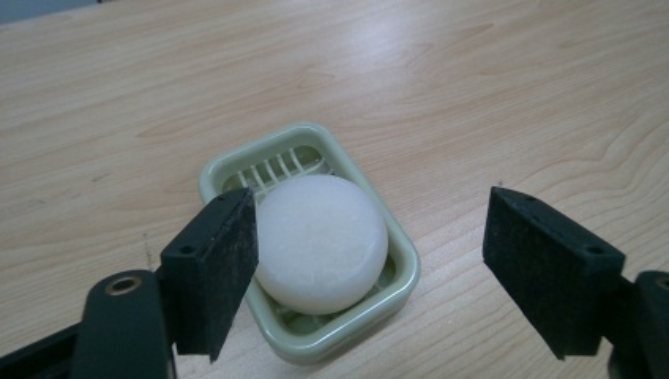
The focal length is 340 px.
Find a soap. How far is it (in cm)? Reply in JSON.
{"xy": [321, 225], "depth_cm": 15.6}
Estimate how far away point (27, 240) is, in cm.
20.6
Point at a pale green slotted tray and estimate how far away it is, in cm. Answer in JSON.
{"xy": [300, 150], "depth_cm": 22.0}
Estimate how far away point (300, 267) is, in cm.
14.9
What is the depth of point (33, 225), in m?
0.211
